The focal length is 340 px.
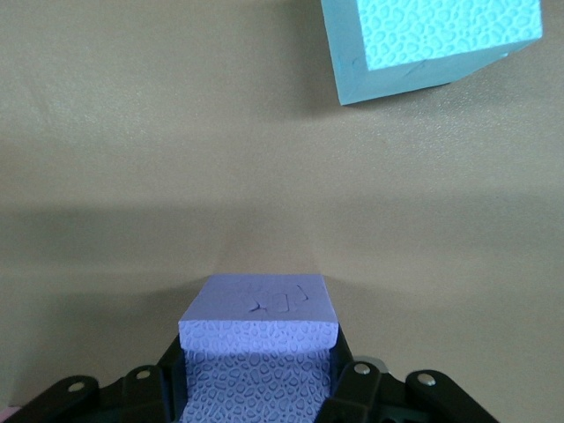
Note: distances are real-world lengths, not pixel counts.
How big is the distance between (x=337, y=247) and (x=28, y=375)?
0.621 ft

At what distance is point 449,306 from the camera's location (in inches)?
7.33

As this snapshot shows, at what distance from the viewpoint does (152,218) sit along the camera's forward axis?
0.596ft

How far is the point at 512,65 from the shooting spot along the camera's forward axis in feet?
0.564

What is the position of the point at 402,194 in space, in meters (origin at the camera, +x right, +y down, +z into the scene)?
(0.062, -0.010, 0.179)

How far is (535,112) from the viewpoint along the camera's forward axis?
0.573ft

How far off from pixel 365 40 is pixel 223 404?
0.459 ft

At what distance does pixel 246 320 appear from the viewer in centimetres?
12.6

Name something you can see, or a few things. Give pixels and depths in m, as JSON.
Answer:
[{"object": "purple block", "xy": [259, 352], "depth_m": 0.128}]

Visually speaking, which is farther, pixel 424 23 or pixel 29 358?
pixel 29 358

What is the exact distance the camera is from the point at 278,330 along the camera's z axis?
126mm

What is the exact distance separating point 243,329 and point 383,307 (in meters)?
0.092

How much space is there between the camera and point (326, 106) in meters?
0.174

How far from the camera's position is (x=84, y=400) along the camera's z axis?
0.100 meters

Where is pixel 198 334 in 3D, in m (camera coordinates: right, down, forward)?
(-0.032, 0.045, 0.127)

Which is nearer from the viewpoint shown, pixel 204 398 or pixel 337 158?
pixel 204 398

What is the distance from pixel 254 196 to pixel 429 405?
120 mm

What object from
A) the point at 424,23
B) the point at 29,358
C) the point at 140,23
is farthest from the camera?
the point at 29,358
